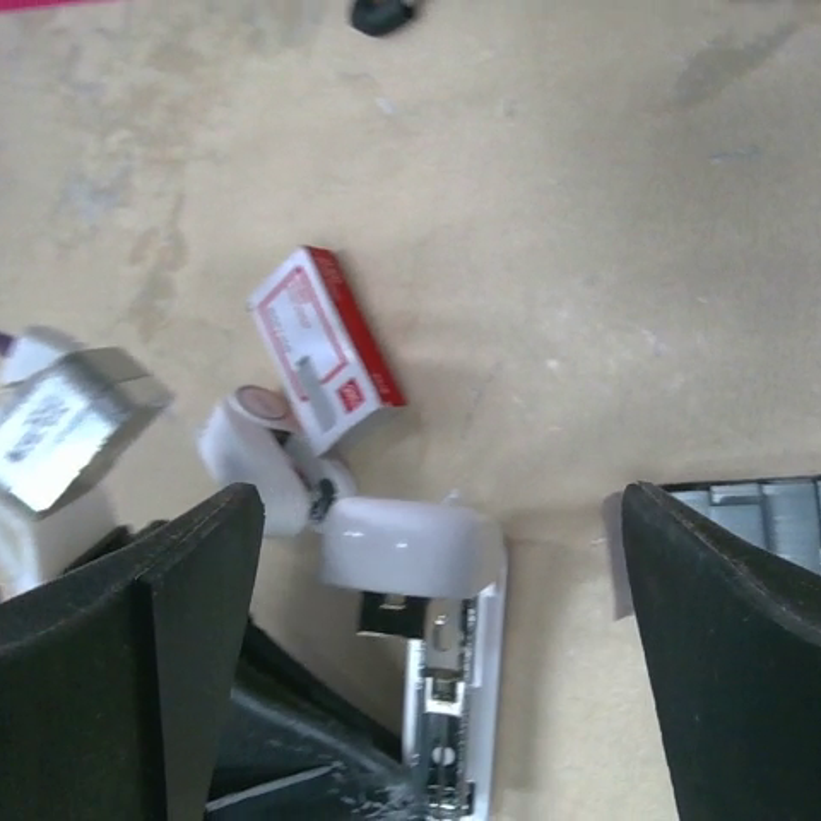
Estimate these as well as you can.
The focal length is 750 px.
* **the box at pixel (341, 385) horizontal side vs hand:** left
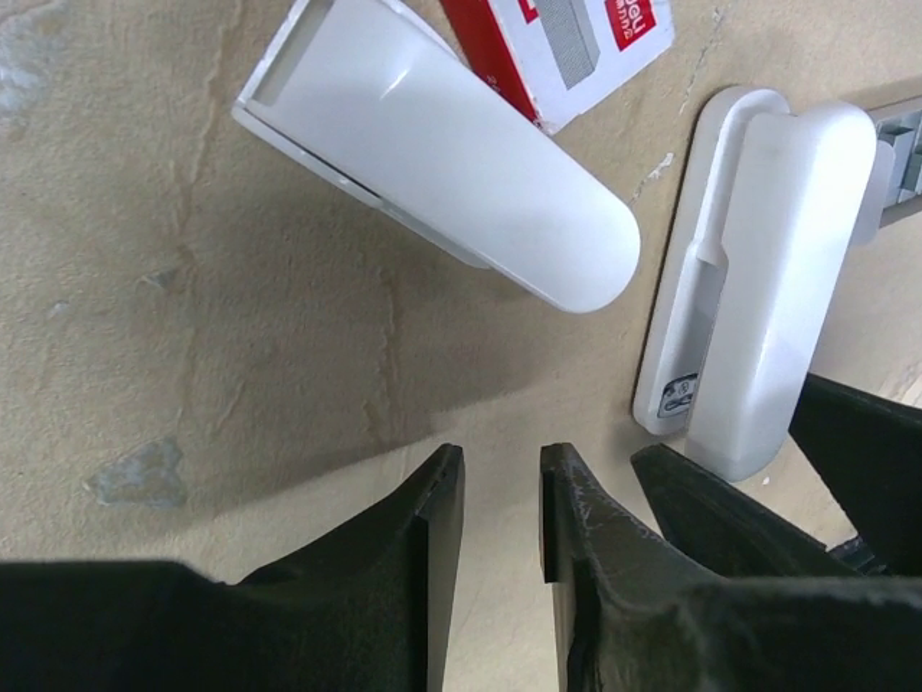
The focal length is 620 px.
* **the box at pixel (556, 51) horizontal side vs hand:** right
